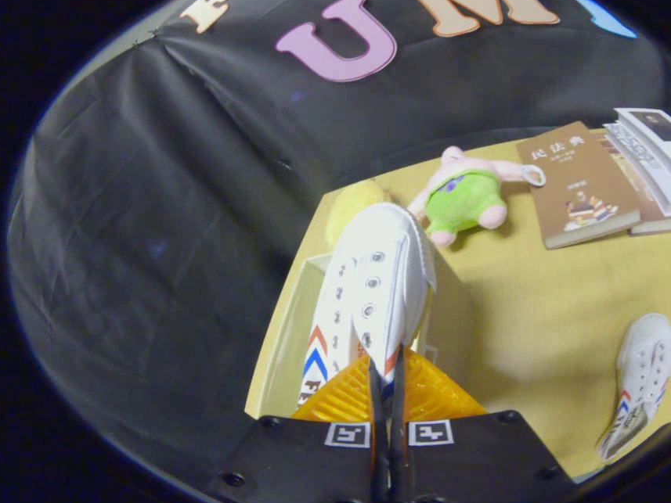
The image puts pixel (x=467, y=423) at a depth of 5.6 cm.
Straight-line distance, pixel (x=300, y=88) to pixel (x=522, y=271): 81.6 cm.
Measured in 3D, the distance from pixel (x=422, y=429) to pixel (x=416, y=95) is 76.8 cm.
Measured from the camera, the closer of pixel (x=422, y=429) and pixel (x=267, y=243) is pixel (x=422, y=429).
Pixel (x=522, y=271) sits 29.7 cm from the camera.
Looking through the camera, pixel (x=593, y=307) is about 19.6 cm away.
